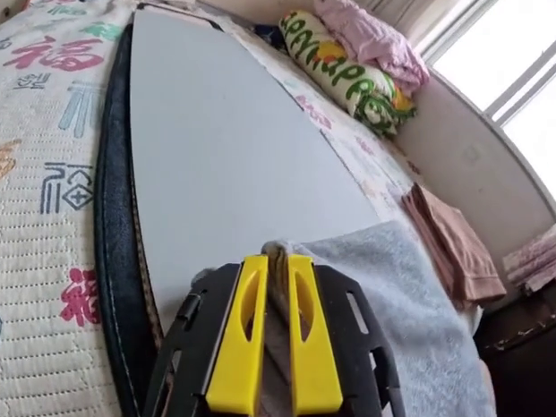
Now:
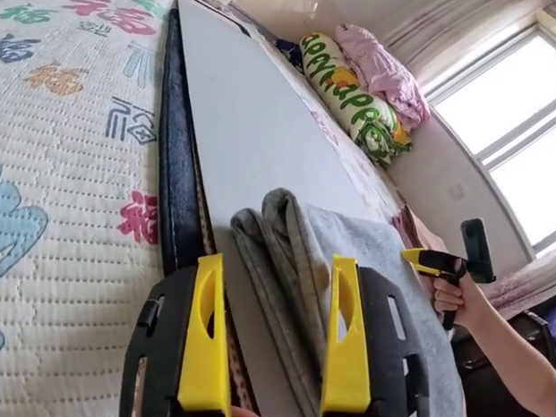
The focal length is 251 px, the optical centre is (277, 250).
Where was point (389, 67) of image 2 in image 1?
[376, 32]
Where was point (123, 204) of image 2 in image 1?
[62, 288]
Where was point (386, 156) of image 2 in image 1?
[390, 126]
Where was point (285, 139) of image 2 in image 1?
[254, 144]
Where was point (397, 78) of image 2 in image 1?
[386, 42]
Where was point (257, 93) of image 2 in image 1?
[222, 96]
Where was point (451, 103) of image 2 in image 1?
[449, 58]
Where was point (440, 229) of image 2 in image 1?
[459, 198]
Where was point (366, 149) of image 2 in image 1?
[368, 123]
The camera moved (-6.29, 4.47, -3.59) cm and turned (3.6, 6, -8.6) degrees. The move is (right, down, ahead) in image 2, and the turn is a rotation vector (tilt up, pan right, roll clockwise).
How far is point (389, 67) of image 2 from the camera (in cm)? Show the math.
Match in image 1: (376, 32)
Lens distortion: too large to triangulate
Depth ≈ 107.3 cm
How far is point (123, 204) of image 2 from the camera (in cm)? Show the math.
Match in image 1: (62, 288)
Lens distortion: too large to triangulate
Depth ≈ 16.2 cm
